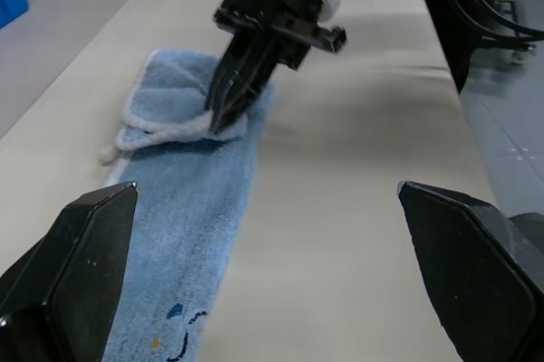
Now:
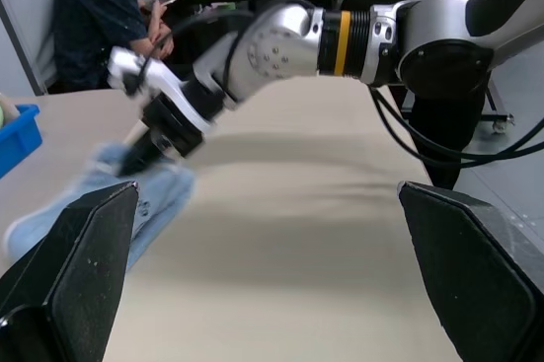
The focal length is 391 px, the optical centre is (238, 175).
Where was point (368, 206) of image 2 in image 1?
[380, 89]
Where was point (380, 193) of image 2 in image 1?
[394, 78]
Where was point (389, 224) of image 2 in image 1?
[400, 107]
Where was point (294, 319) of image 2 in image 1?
[289, 187]
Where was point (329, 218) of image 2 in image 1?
[335, 97]
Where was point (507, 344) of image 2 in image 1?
on the gripper
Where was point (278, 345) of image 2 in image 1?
[269, 210]
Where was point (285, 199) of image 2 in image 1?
[290, 76]
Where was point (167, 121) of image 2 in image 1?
moved
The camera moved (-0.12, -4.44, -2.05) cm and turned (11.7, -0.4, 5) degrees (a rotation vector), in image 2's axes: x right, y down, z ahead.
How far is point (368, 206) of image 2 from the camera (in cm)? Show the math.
Match in image 1: (380, 89)
Lens distortion: small
Corrected for the turn = (380, 89) rotated by (-11.7, 0.4, -5) degrees = (375, 158)
Parallax in y = 158 - 206 = -48 px
Pixels from centre = 158 - 175 = -17 px
Depth = (focal length * move down - pixels from centre * move ahead) / parallax = (391 * (-4.44) - (-17) * (-2.05)) / (-48) = (-1736.04 - 34.85) / (-48) = -1770.89 / (-48) = 36.9 cm
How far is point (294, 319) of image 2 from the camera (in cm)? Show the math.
Match in image 1: (289, 187)
Lens distortion: small
Corrected for the turn = (289, 187) rotated by (-11.7, 0.4, -5) degrees = (298, 264)
Parallax in y = 264 - 319 = -55 px
Pixels from centre = 264 - 175 = 89 px
Depth = (focal length * move down - pixels from centre * move ahead) / parallax = (391 * (-4.44) - 89 * (-2.05)) / (-55) = (-1736.04 - (-182.45)) / (-55) = -1553.59 / (-55) = 28.2 cm
